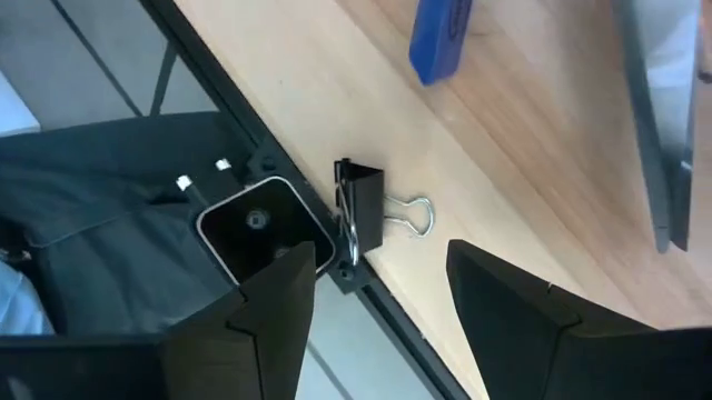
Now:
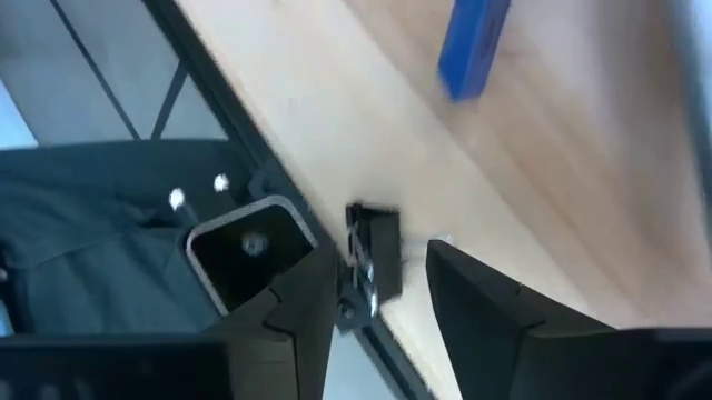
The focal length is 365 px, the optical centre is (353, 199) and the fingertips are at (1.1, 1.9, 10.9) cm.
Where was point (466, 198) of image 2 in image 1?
[445, 164]
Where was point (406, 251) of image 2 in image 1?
[389, 207]
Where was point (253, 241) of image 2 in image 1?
[256, 217]
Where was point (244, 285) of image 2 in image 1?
[251, 257]
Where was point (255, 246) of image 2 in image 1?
[259, 221]
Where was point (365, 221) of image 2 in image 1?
[351, 181]
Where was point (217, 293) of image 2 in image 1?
[228, 267]
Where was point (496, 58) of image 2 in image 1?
[466, 41]
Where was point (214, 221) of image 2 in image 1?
[221, 203]
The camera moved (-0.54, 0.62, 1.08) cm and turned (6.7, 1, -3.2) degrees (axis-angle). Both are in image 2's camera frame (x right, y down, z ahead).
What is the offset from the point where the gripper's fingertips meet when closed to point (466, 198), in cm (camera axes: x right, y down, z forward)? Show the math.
In image 1: (445, 164)
Lens distortion: small
Without the rotation = (445, 164) rotated by (-6.7, -1, 3.2) degrees = (439, 212)
Disparity in x = 439 - 466 = -27 px
Pixels from centre = 439 - 353 = 86 px
Depth = (focal length * move right - pixels from centre * move ahead) / disparity = (365 * (-0.54) - 86 * 1.08) / (-27) = (-197.1 - 92.88) / (-27) = -289.98 / (-27) = 10.7 cm
Right of the camera = (x - centre x) * depth / focal length = (466 - 353) * 10.7 / 365 = 3.3 cm
Down from the camera = (y - centre y) * depth / focal length = (198 - 199) * 10.7 / 365 = 0.0 cm
From the fingertips = (right, down, depth) - fingertips = (3.3, 0.0, 10.7) - (1.1, 1.9, 10.9) = (2.2, -1.9, -0.2) cm
Between the fingers? no
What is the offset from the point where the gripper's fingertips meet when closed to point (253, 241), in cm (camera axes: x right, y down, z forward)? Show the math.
In image 1: (256, 217)
Lens distortion: small
Without the rotation = (256, 217) rotated by (-6.7, -1, 3.2) degrees = (246, 255)
Disparity in y = 255 - 241 = 14 px
Pixels from centre = 255 - 199 = 56 px
Depth = (focal length * move down - pixels from centre * move ahead) / disparity = (365 * 0.62 - 56 * 1.08) / 14 = (226.3 - 60.48) / 14 = 165.82 / 14 = 11.8 cm
Right of the camera = (x - centre x) * depth / focal length = (253 - 353) * 11.8 / 365 = -3.2 cm
Down from the camera = (y - centre y) * depth / focal length = (241 - 199) * 11.8 / 365 = 1.4 cm
From the fingertips = (right, down, depth) - fingertips = (-3.2, 1.4, 11.8) - (1.1, 1.9, 10.9) = (-4.3, -0.5, 0.9) cm
Between the fingers? maybe
